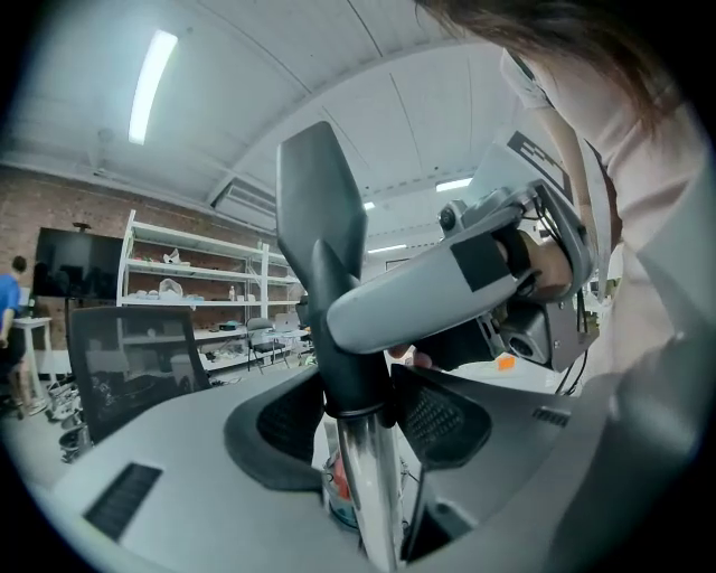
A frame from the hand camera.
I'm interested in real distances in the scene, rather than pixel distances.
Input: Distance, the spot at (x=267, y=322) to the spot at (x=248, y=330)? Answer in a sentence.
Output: I'd say 0.39 m.
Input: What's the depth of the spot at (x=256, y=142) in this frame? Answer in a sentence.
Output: That's 1.52 m.
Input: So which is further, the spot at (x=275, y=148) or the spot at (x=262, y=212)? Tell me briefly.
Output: The spot at (x=262, y=212), by depth.
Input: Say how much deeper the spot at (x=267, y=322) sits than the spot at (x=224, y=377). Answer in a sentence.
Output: The spot at (x=267, y=322) is farther by 0.80 m.
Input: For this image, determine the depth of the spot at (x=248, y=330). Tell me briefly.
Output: Around 2.27 m.
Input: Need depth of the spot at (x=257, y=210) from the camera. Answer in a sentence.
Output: It's roughly 2.72 m from the lens.
